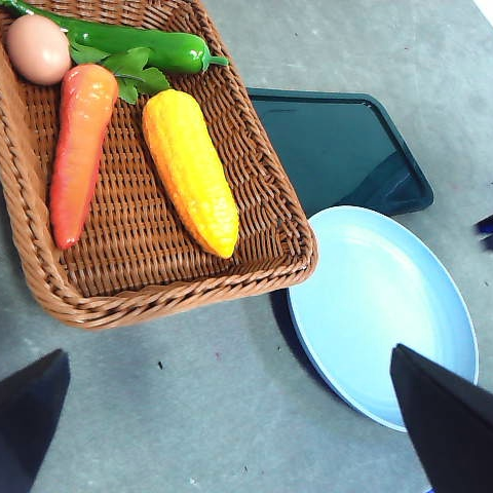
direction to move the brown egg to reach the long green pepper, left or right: right
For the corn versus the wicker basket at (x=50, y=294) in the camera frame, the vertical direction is up.
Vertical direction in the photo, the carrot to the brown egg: up.
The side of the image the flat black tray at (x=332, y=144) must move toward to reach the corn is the left.
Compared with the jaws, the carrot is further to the left in the image.
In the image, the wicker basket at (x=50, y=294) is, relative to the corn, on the left.
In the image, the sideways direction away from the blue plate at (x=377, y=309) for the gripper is left.
